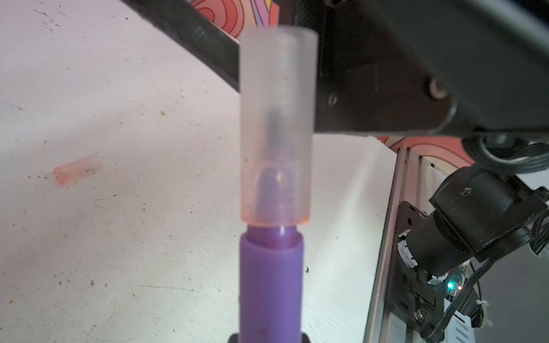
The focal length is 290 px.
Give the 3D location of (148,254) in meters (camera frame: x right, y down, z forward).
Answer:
(-0.108, 0.067, 0.247)

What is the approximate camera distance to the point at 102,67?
0.383 m

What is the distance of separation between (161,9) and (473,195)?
1.076ft

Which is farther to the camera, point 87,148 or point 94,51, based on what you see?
point 94,51

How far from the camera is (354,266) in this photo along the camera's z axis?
34.4 centimetres

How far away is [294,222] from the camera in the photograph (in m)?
0.062

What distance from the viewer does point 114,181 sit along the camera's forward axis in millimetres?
279

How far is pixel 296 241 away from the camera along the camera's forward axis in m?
0.062

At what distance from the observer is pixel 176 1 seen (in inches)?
3.22

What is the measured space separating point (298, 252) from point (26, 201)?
0.877 ft

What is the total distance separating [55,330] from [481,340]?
434 millimetres

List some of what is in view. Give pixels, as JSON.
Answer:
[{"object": "translucent pinkish-clear tube cap", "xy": [278, 123]}, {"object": "slim purple plastic pen", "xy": [269, 300]}]

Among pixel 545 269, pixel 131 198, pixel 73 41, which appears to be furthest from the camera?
pixel 545 269

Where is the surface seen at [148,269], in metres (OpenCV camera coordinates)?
(-0.104, 0.077, 0.238)

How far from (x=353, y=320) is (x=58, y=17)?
52.9cm

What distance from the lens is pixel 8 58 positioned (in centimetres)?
32.4

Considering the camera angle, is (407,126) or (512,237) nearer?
(407,126)

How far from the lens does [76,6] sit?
453mm
